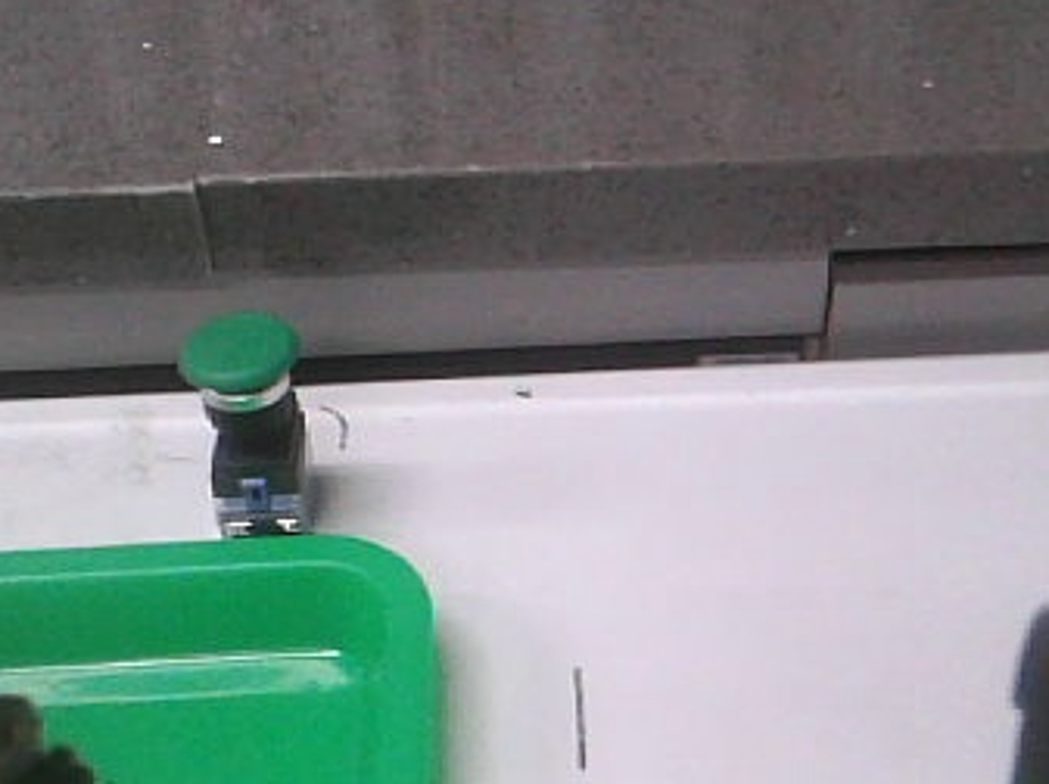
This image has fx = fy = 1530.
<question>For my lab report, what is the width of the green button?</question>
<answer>Just about 1.4 inches.</answer>
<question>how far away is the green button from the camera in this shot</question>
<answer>The depth is 19.2 inches.</answer>
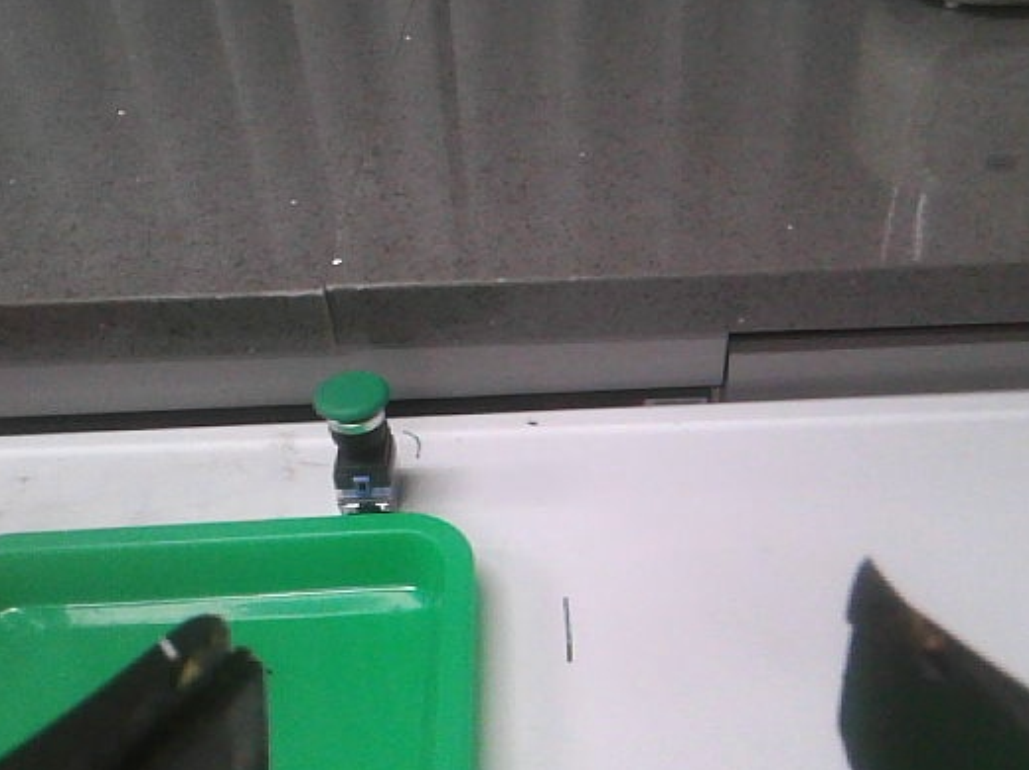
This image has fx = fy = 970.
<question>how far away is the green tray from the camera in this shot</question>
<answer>The depth is 18.6 inches.</answer>
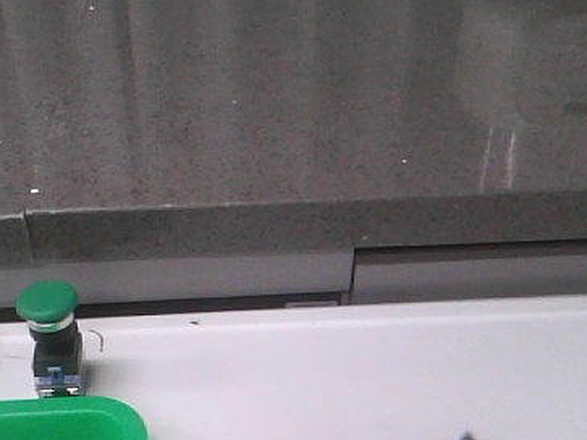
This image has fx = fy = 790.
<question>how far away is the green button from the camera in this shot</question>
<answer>The depth is 19.2 inches.</answer>
